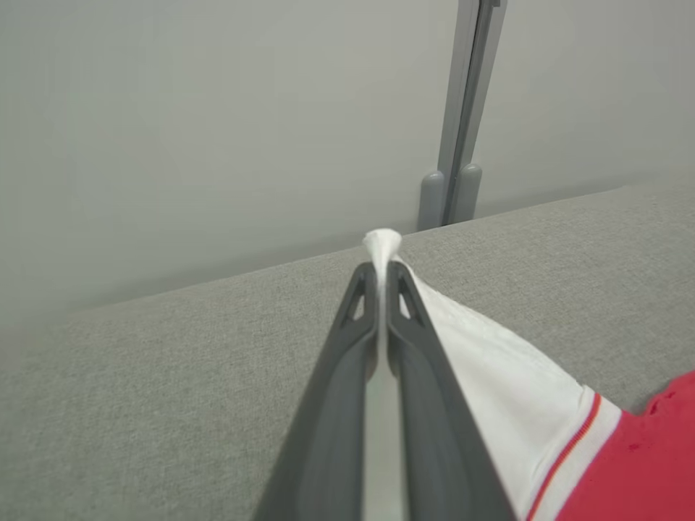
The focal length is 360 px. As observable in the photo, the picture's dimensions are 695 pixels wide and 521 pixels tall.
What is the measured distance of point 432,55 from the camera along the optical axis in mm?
440

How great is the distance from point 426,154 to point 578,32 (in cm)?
26.6

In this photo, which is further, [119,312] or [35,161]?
[35,161]

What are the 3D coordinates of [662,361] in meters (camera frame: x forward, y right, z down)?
(0.190, 0.187, 0.061)

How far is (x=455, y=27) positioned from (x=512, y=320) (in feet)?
1.260

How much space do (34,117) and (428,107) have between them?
47.9 centimetres

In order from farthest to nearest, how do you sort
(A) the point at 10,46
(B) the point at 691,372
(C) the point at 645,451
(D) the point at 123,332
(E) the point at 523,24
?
(E) the point at 523,24 → (A) the point at 10,46 → (D) the point at 123,332 → (B) the point at 691,372 → (C) the point at 645,451

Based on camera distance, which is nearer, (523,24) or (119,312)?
(119,312)

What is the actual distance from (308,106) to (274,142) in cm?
6.9

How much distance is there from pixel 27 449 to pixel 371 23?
0.472 m

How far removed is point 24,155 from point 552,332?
0.602 meters

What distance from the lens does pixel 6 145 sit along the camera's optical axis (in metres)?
0.448

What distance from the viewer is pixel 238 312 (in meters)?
0.255

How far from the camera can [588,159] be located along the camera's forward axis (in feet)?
1.998

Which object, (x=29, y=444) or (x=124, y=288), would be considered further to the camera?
(x=124, y=288)

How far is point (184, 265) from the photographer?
62.2cm

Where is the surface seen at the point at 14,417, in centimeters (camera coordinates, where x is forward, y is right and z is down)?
(21.4, -18.7, 8.8)

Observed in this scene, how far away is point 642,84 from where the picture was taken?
1.671 ft

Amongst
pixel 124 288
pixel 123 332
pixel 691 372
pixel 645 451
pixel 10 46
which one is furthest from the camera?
pixel 124 288

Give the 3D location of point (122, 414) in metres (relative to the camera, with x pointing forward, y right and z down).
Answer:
(0.208, -0.122, 0.084)

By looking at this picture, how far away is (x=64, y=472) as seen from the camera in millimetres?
188

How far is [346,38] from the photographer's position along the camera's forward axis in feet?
1.360

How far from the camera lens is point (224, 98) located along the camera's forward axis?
445mm
